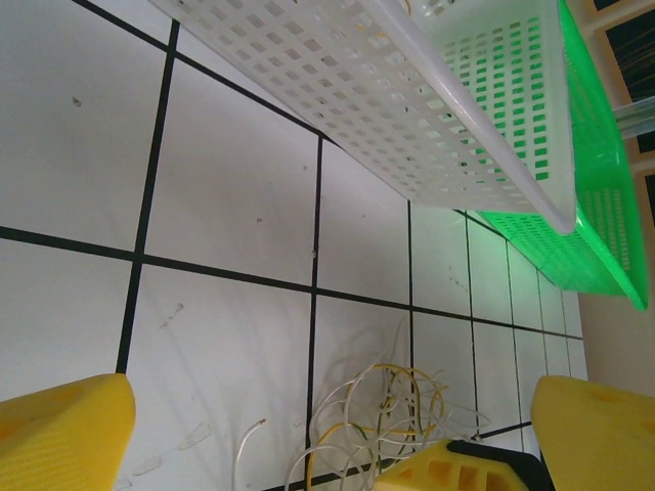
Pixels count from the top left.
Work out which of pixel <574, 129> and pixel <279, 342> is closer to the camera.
pixel <279, 342>
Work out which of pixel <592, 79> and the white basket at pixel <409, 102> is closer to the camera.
the white basket at pixel <409, 102>
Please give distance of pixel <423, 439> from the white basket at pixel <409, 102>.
223 millimeters
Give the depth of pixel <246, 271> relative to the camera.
201 millimeters
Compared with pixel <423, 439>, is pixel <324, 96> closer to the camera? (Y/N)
Y
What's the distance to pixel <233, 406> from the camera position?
184 millimeters
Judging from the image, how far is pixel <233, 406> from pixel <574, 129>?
603 millimeters
